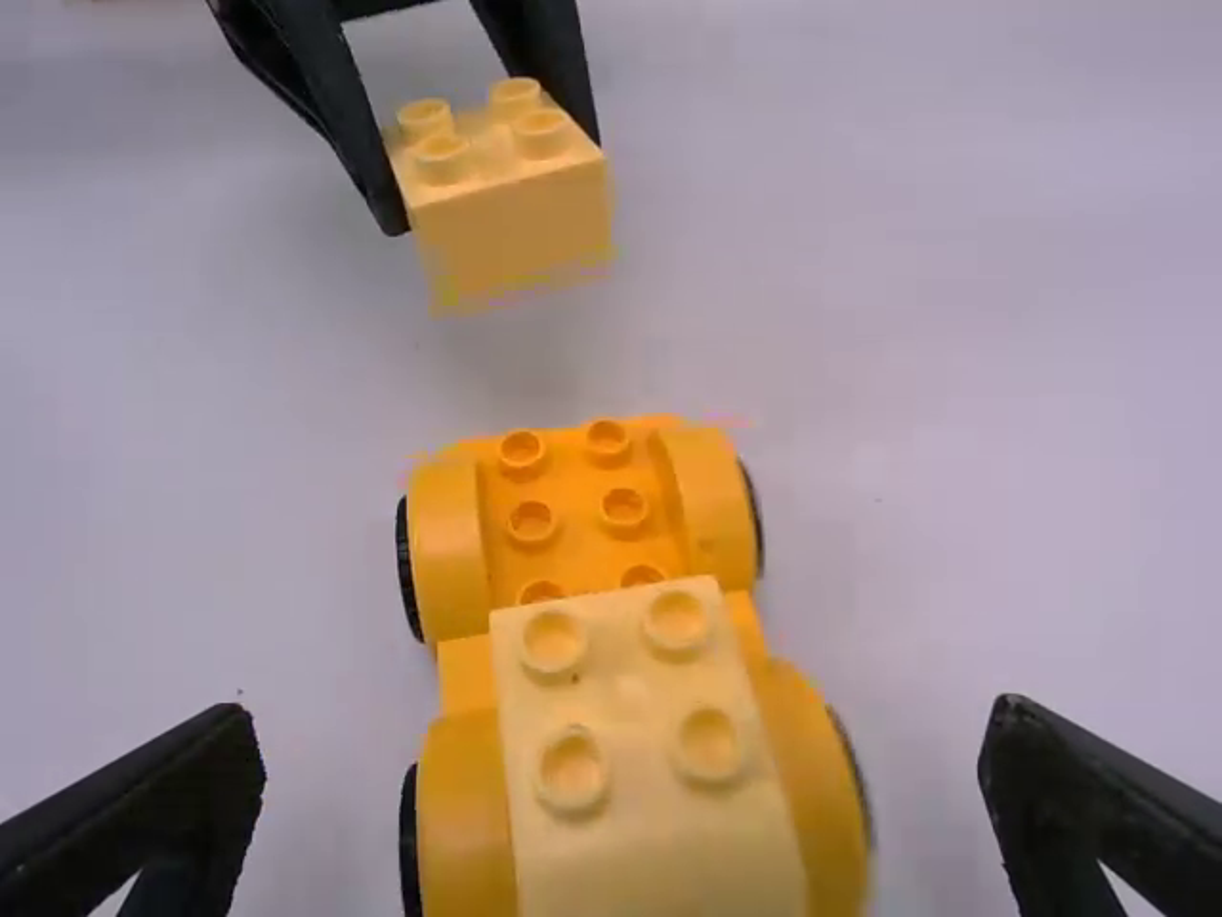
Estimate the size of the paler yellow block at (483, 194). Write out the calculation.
True size ≈ 3.1 cm
Opposite edges: (409, 216), (603, 159)
Size in the image = √((603 − 409)² + (216 − 159)²) = 202 px
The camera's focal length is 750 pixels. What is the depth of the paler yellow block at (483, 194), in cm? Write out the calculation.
Depth = focal length × true size ÷ size in the image = 750 × 3.1 ÷ 202 = 11.5 cm
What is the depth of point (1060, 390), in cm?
17.9
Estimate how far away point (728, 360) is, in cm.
18.5
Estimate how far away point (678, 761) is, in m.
0.09
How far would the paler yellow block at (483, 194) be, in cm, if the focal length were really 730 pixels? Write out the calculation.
Depth = focal length × true size ÷ size in the image = 730 × 3.1 ÷ 202 = 11.2 cm
